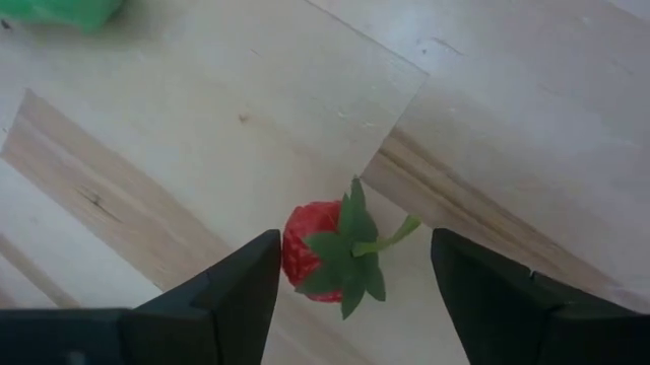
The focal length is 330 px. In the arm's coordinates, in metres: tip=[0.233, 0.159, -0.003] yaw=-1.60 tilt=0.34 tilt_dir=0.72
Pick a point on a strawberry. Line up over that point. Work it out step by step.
Strawberry: pixel (323, 254)
Going straight down, the gripper lands at: (358, 240)
Error right in the picture ≈ -0.009 m
Error up in the picture ≈ -0.002 m
Picture right, in the arm's axes = (cos(yaw), sin(yaw)) = (cos(-1.60), sin(-1.60)) = (-0.029, -1.000)
Picture up, in the arm's axes = (-sin(yaw), cos(yaw)) = (1.000, -0.029)
Move = error right × picture right + error up × picture up = -0.009 × (-0.029, -1.000) + (-0.002) × (1.000, -0.029) = (-0.002, 0.009) m
Goal = tip + move = (0.233, 0.159) + (-0.002, 0.009) = (0.231, 0.168) m
Distance to move = √((-0.002)² + 0.009²) = 0.009 m
Lined up to begin with (within 0.02 m)? 0.009 < 0.02, so yes
